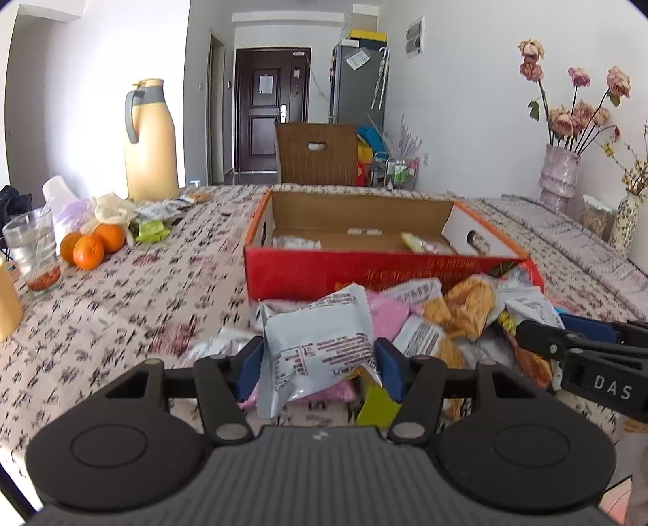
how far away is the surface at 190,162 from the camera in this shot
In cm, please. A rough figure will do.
approx. 272 cm
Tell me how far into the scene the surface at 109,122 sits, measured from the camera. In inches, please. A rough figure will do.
approx. 85 in
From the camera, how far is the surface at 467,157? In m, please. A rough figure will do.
approx. 1.45 m
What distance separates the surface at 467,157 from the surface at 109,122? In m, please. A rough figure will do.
approx. 3.08 m
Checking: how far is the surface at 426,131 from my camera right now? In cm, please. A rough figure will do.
approx. 193 cm
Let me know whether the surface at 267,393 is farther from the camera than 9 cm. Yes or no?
yes
